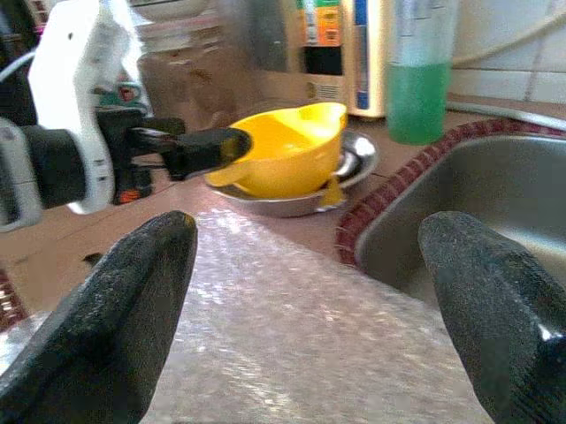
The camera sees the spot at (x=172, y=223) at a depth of 0.090 meters.
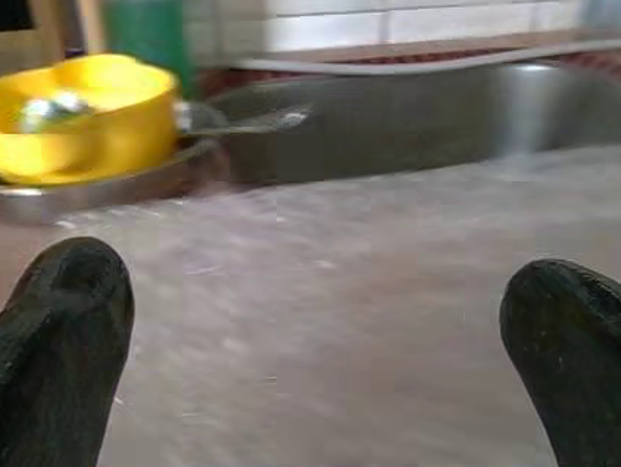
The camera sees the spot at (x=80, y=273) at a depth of 0.087 meters.
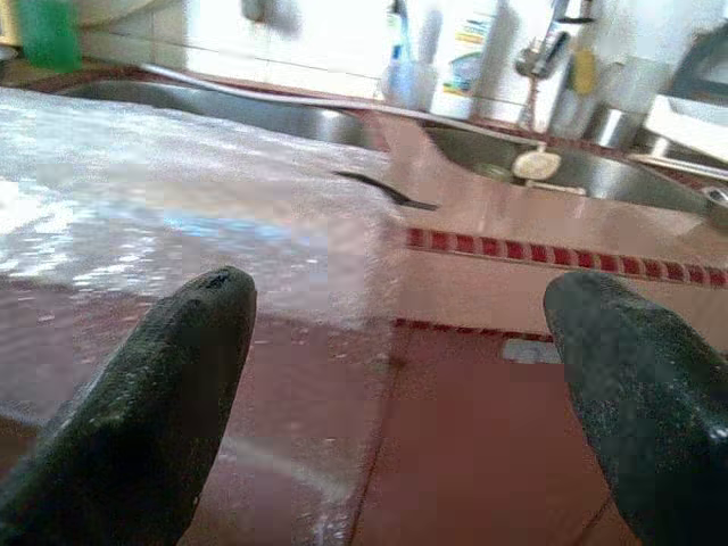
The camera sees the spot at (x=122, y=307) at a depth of 0.310 meters.
